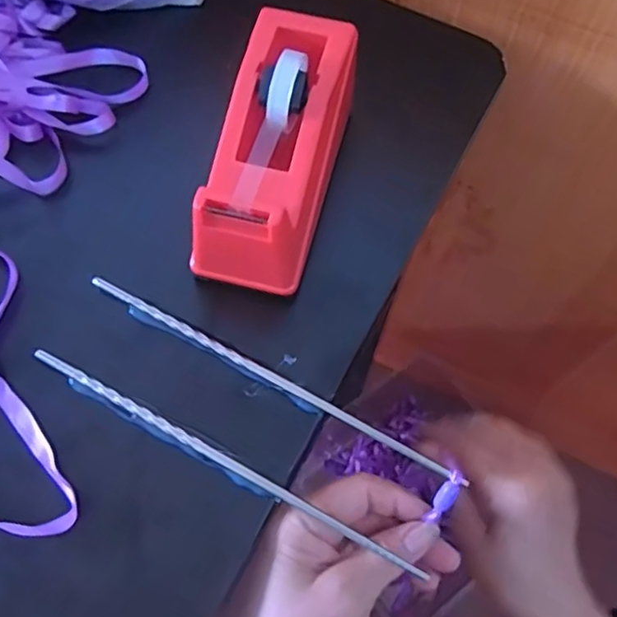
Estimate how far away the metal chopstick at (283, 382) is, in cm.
32.9
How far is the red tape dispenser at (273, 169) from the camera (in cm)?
34.8
